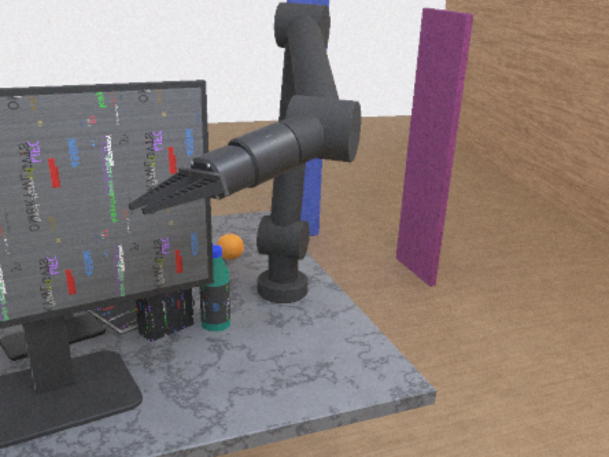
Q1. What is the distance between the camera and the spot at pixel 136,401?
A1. Around 0.932 m.

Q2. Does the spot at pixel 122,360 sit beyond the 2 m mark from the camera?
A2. No.

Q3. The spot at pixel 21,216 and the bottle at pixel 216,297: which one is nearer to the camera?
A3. The spot at pixel 21,216.

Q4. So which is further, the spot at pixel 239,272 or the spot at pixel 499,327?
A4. The spot at pixel 499,327.

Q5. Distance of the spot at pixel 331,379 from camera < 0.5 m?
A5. No.

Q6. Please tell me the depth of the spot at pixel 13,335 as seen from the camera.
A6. Around 1.097 m.

